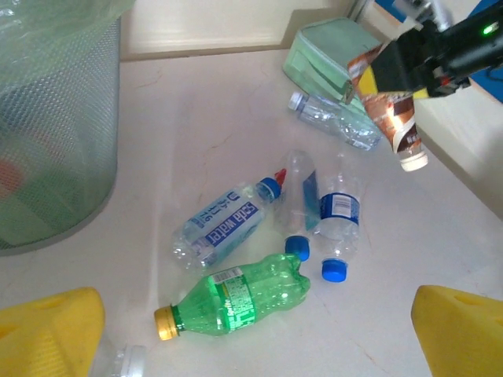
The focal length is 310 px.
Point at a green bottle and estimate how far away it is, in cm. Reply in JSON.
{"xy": [231, 298], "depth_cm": 29.6}
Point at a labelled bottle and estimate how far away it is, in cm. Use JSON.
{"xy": [210, 235], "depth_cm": 33.1}
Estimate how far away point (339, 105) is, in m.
0.570
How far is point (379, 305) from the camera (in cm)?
40.4
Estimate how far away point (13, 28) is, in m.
0.146
